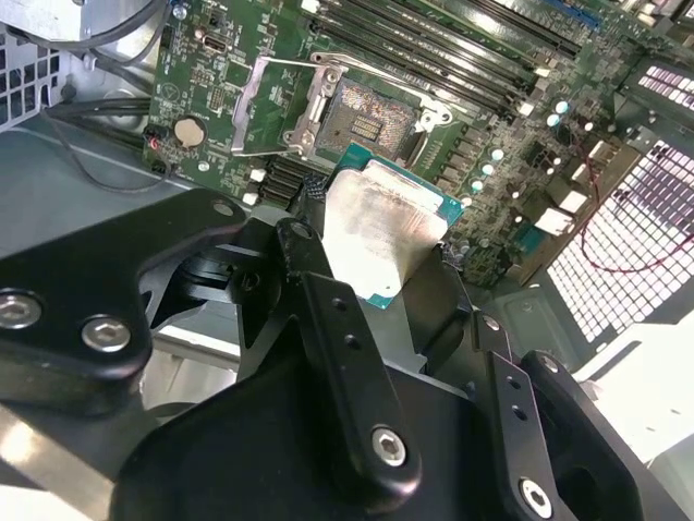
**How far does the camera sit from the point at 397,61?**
I'd estimate 27.4 centimetres.

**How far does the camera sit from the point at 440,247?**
I'd estimate 14.6 centimetres.

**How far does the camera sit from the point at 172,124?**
I'd estimate 30.1 centimetres.

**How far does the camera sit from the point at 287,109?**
I'd estimate 29.4 centimetres.

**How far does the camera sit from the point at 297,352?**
I'd estimate 8.2 centimetres.

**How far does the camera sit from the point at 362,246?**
I'd estimate 14.7 centimetres.

